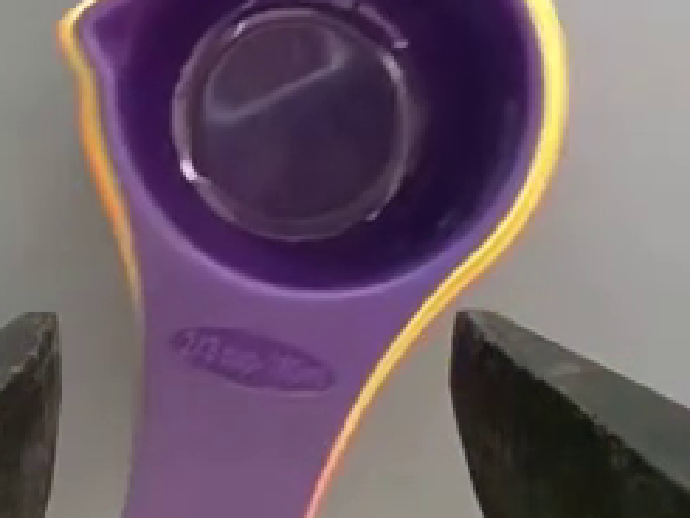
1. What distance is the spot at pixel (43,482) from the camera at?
95 mm
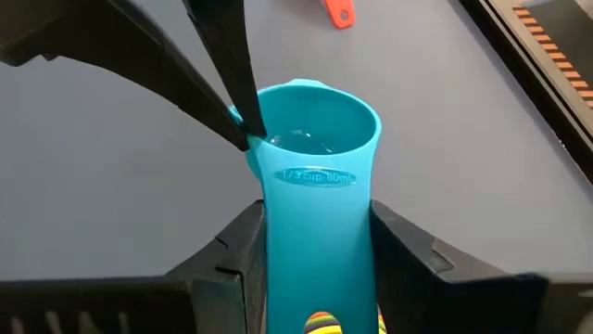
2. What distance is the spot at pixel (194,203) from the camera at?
234 mm
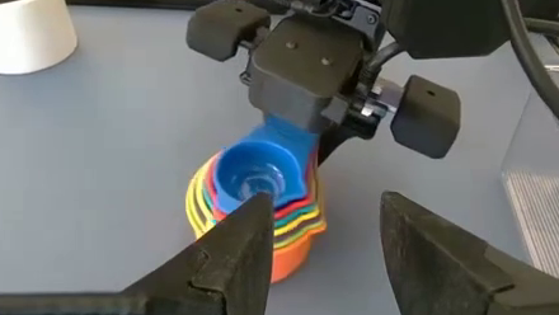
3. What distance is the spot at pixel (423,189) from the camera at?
339 mm
